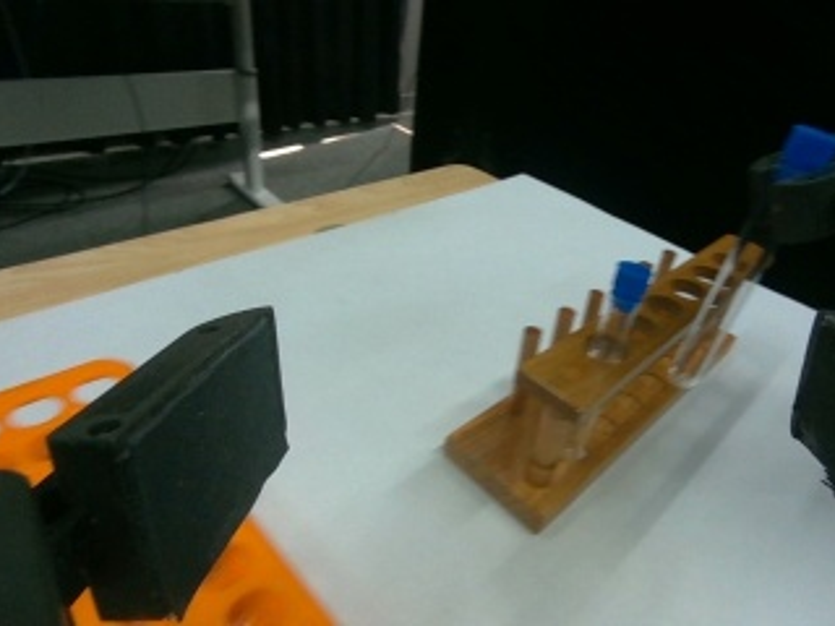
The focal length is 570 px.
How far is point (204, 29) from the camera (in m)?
1.903
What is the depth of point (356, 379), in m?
0.349
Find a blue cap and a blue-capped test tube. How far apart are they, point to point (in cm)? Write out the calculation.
Blue cap: at (812, 147), depth ≈ 19.8 cm
Blue-capped test tube: at (632, 272), depth ≈ 25.0 cm
Gap in the image plane ≈ 6.4 cm
Depth gap = 25.0 - 19.8 = 5.2 cm
Straight-line distance = √(gap in the image plane² + depth gap²) = √(6.4² + 5.2²) = 8.2 cm
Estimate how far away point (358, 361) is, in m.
0.363
